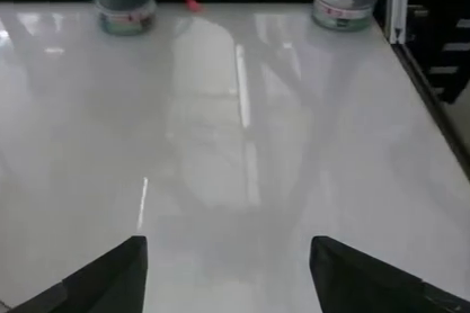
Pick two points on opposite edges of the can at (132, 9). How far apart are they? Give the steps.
True size ≈ 7.7 cm
Edge pixels: (97, 9), (154, 9)
Size in the image = 154 − 97 = 57 px
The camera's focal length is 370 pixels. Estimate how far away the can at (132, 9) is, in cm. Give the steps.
Distance = focal length × true size / size in the image = 370 × 7.7 / 57 = 50.0 cm
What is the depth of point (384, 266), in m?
0.084
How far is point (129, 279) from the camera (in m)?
0.086
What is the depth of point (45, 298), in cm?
6.7
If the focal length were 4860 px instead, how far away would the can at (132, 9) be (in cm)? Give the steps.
Distance = focal length × true size / size in the image = 4860 × 7.7 / 57 = 656.5 cm
